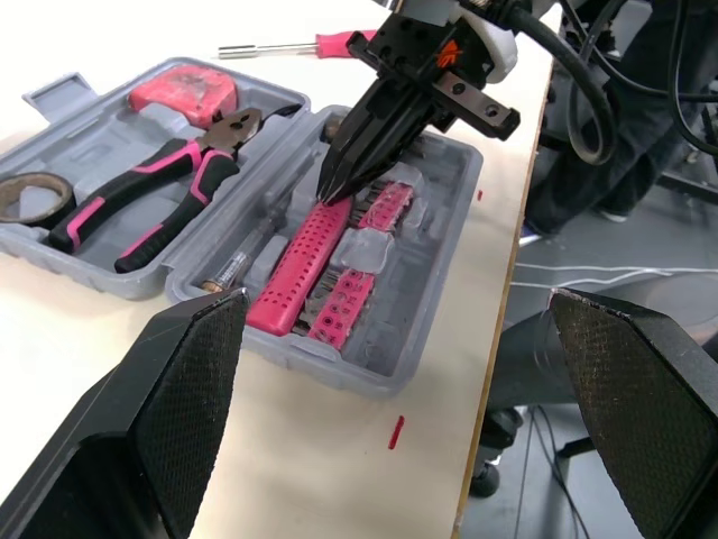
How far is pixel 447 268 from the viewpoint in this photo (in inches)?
9.42

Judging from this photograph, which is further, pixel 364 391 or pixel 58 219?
pixel 58 219

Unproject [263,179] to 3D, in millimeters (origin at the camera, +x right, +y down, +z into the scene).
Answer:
(-57, -52, 258)

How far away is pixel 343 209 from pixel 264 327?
9.0 cm

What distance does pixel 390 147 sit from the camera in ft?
0.745

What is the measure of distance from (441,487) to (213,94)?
285mm

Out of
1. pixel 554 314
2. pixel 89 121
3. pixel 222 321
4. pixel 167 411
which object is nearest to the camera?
pixel 167 411

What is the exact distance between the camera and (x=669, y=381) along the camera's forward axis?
6.5cm

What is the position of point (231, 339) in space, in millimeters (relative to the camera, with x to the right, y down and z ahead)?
(-26, 15, 90)

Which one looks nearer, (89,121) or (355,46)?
(355,46)

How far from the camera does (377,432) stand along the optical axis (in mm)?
191

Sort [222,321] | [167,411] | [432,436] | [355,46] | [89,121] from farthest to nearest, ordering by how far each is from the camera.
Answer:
[89,121]
[355,46]
[432,436]
[222,321]
[167,411]

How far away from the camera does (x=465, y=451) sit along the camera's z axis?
0.196m

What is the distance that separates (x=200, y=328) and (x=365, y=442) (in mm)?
134

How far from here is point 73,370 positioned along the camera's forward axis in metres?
0.185

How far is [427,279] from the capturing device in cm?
23.0

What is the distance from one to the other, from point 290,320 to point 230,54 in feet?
0.966

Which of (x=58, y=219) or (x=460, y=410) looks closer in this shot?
(x=460, y=410)

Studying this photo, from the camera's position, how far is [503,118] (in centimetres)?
19.5

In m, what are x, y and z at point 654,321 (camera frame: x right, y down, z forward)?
(0.051, 0.009, 0.075)

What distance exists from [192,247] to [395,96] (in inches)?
5.02

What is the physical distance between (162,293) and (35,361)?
0.058 m

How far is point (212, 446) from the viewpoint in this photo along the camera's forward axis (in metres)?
0.079
